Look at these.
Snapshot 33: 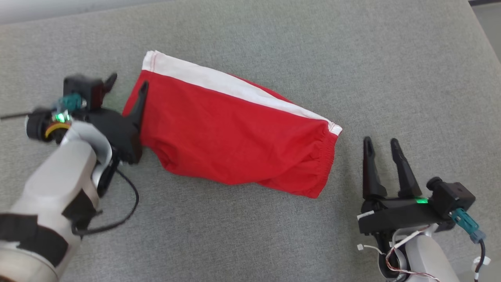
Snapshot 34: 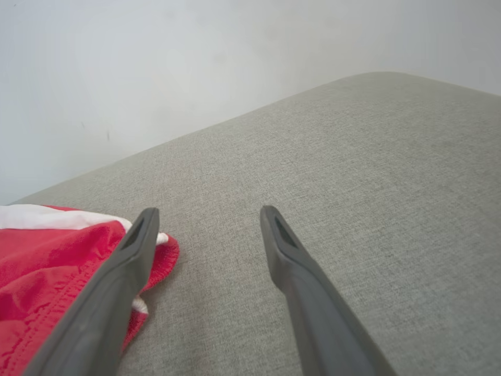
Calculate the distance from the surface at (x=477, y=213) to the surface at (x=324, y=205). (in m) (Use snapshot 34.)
about 0.084 metres
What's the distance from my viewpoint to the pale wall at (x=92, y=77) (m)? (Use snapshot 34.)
about 0.461 metres
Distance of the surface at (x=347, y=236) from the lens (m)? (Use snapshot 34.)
about 0.160 metres
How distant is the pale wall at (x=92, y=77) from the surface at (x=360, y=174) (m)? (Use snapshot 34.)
about 0.499 metres
